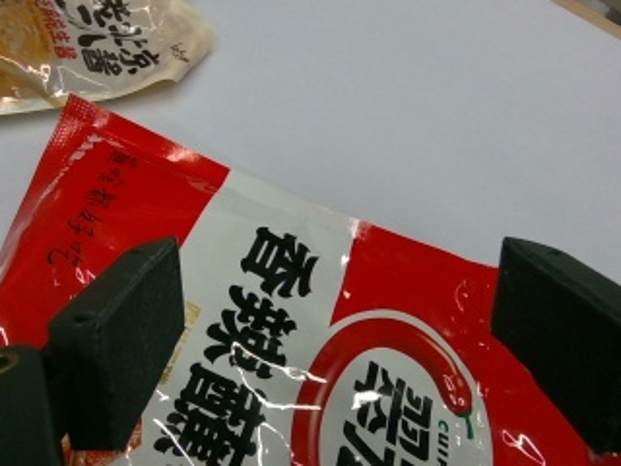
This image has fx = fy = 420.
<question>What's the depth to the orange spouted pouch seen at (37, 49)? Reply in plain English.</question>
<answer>Around 177 millimeters.</answer>
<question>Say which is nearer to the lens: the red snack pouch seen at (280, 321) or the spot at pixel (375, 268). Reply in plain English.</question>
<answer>The red snack pouch seen at (280, 321) is nearer.</answer>
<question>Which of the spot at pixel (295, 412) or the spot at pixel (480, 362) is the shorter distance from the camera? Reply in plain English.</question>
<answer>The spot at pixel (295, 412) is closest.</answer>
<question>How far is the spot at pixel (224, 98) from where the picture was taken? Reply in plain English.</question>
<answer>About 206 millimeters from the camera.</answer>
